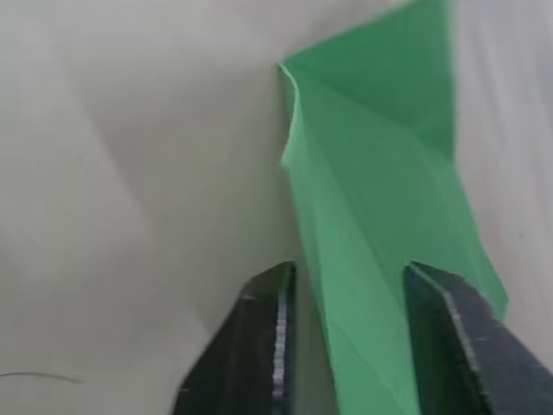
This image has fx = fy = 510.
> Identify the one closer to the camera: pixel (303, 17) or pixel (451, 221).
Pixel (303, 17).
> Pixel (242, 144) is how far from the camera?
12.6 cm.
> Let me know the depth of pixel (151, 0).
11.8 cm.
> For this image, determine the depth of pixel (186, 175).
11.4 cm.
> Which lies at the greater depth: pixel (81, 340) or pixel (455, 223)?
Pixel (455, 223).
